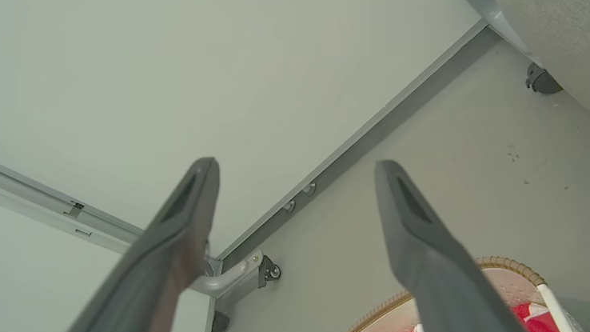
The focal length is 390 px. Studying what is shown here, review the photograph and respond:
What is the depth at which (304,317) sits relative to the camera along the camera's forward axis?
0.862 metres

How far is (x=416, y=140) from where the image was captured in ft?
2.737

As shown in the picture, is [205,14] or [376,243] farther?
[376,243]

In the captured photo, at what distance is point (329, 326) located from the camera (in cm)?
79.0

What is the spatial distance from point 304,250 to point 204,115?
1.326 ft

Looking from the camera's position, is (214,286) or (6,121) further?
(214,286)

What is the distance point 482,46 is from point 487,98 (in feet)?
0.437

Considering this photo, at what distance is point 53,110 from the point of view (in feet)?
2.687

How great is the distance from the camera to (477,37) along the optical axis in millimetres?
793

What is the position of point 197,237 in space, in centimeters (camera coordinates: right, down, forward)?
(-2.2, 1.6, 9.1)

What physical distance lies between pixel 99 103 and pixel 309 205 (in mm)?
566

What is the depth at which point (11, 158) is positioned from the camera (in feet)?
2.946

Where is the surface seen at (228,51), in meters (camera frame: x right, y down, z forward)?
(-0.132, -0.226, 0.756)

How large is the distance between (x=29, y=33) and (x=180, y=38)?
11.41 inches

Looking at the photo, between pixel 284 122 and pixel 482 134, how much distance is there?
395 mm

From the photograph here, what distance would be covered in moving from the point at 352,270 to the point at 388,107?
350mm

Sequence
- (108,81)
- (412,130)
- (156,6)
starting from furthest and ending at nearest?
(412,130) → (108,81) → (156,6)

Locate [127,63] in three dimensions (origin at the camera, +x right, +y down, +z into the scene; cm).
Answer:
(-33.7, -20.5, 76.2)

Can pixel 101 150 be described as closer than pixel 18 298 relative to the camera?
No

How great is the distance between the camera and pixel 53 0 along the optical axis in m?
0.675

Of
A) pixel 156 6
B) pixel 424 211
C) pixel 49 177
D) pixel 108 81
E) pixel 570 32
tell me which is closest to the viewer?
pixel 424 211

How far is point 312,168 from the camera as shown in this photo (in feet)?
3.147

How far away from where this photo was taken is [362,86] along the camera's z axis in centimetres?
81.5
